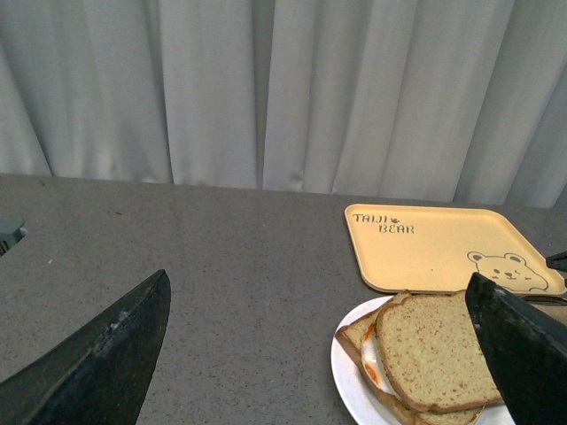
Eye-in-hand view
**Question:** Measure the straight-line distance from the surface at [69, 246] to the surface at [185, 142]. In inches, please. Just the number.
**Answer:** 10.8

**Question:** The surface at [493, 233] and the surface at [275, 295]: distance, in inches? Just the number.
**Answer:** 17.1

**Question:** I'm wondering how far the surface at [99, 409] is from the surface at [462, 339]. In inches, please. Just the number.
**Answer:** 14.8

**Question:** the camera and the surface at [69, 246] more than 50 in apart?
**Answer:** No

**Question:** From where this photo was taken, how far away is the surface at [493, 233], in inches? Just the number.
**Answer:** 25.3

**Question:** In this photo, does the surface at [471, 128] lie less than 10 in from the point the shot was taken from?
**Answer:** No

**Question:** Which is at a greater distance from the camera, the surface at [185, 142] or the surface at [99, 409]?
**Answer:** surface at [185, 142]

